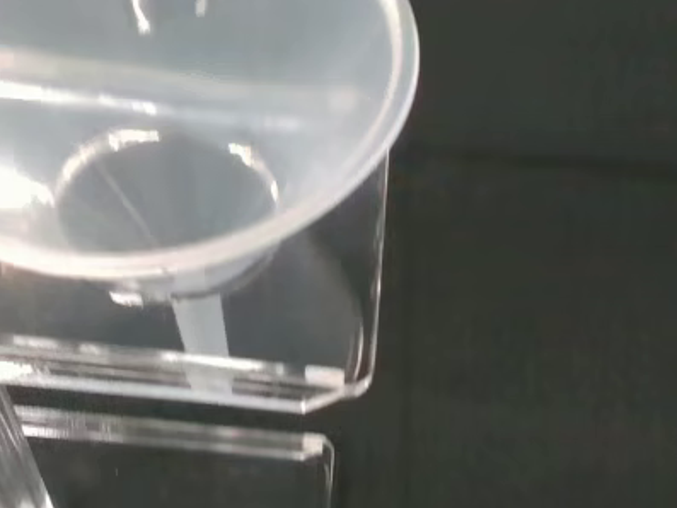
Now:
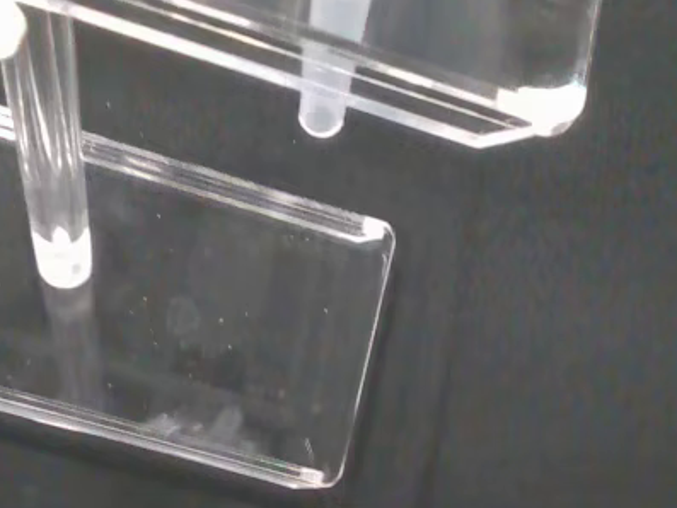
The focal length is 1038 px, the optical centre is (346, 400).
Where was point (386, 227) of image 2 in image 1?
[323, 441]
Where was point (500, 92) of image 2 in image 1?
[310, 366]
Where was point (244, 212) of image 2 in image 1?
[194, 451]
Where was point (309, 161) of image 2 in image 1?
hidden
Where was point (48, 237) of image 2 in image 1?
out of view
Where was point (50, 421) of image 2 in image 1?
out of view
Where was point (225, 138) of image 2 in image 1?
hidden
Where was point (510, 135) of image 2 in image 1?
[327, 396]
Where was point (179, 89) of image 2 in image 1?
hidden
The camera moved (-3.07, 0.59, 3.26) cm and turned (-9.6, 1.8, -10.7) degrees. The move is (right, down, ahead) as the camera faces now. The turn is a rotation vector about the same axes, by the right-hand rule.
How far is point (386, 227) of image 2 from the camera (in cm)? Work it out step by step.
In image 1: (323, 441)
Lens distortion: small
Without the rotation = (323, 441) rotated by (9.6, -1.8, 10.7) degrees = (299, 259)
Shift in x = 299 − 386 = -87 px
Pixels from centre = 299 − 346 = -47 px
Depth = (focal length × move right − pixels from centre × move ahead) ÷ shift = (1038 × (-3.07) − (-47) × 3.26) ÷ (-87) = (-3186.66 − (-153.22)) ÷ (-87) = -3033.44 ÷ (-87) = 34.9 cm
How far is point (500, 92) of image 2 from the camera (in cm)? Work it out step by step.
In image 1: (310, 366)
Lens distortion: small
Without the rotation = (310, 366) rotated by (9.6, -1.8, 10.7) degrees = (300, 181)
Shift in x = 300 − 500 = -200 px
Pixels from centre = 300 − 346 = -46 px
Depth = (focal length × move right − pixels from centre × move ahead) ÷ shift = (1038 × (-3.07) − (-46) × 3.26) ÷ (-200) = (-3186.66 − (-149.96)) ÷ (-200) = -3036.7 ÷ (-200) = 15.2 cm
